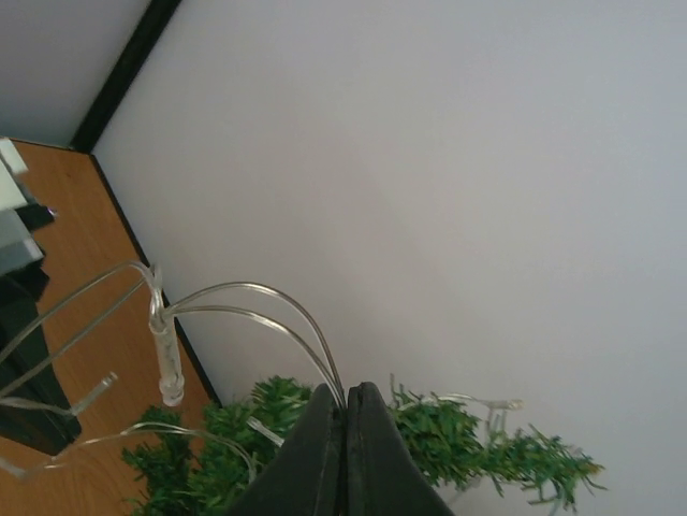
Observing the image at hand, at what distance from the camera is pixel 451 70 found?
1.550 feet

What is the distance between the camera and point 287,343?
601 mm

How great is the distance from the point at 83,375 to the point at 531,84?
0.631 metres

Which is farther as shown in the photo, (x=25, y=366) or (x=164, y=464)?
(x=164, y=464)

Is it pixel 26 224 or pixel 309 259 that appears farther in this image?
pixel 309 259

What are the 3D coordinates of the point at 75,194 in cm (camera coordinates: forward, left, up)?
(70.9, 45.6, 10.5)

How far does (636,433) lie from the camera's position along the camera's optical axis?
39.8 centimetres

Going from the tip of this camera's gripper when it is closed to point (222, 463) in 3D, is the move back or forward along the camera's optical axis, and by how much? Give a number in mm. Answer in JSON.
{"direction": "forward", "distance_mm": 157}

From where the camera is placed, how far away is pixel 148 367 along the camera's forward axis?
1.984 feet

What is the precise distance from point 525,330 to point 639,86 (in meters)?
0.257

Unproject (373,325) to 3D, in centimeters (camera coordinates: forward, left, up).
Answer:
(53.2, -3.8, -8.7)

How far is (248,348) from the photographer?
637 millimetres

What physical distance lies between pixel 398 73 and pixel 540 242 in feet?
0.841

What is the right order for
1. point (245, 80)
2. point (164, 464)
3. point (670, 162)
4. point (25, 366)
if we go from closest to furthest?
point (25, 366), point (164, 464), point (670, 162), point (245, 80)

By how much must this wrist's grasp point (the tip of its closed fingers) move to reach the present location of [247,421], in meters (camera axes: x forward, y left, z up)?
(0.187, 0.066, -0.079)

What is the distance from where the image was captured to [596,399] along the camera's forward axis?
0.413m

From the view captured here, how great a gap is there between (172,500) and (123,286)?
47.1cm

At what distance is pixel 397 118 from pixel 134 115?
20.45 inches

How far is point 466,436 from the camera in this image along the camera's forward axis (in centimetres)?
21.6

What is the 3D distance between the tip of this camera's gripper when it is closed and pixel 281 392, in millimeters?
226

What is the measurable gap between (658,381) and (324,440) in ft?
1.463

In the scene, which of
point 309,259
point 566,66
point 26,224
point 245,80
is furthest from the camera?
point 245,80

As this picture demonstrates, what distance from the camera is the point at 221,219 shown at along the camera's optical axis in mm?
654

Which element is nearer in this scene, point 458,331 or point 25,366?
point 25,366

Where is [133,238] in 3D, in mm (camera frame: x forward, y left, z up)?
(744, 373, 32)

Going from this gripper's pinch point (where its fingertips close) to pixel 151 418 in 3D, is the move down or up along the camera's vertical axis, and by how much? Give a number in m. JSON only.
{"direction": "down", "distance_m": 0.108}

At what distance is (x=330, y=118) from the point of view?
21.76 inches
